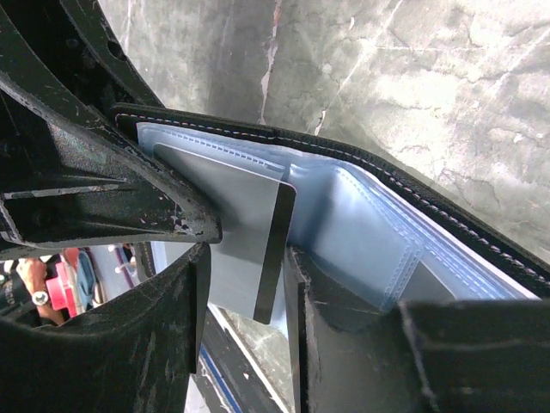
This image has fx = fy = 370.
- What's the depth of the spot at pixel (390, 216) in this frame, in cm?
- The spot at pixel (390, 216) sits about 11.1 cm away.
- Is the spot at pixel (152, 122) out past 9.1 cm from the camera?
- yep
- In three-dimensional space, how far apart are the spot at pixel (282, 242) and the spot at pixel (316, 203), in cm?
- Around 2.3 cm.
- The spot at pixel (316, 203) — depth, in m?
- Somewhere near 0.127 m.
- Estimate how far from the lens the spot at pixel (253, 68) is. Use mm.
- It's 166 mm away.
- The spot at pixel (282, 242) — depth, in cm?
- 14.1 cm from the camera.
